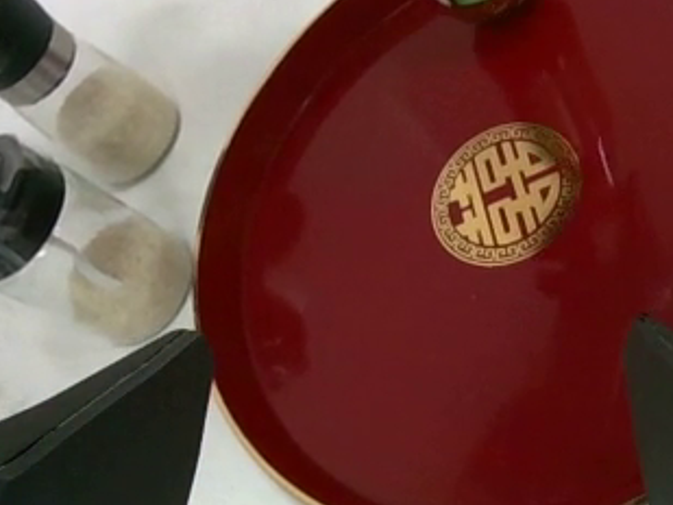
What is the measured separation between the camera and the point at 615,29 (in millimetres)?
374

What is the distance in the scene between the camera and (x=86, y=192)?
408 millimetres

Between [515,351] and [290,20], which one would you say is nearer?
[515,351]

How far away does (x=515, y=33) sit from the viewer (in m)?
0.40

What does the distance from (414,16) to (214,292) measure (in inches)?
6.92

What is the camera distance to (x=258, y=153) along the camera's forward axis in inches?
17.75

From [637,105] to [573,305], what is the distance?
0.09 metres

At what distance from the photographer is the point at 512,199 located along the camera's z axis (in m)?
0.36

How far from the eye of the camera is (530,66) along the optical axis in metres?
0.39

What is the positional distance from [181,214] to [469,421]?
220 millimetres

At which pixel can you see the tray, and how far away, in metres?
(399,423), 0.350 metres

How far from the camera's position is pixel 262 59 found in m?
0.50

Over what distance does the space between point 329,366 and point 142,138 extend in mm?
193

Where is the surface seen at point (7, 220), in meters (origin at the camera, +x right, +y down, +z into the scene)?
(-0.136, -0.014, 0.377)

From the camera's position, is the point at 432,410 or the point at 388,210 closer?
the point at 432,410

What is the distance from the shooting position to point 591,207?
1.124 feet

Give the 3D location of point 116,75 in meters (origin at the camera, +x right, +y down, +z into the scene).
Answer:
(-0.119, -0.098, 0.485)

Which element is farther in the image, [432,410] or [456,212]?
[456,212]
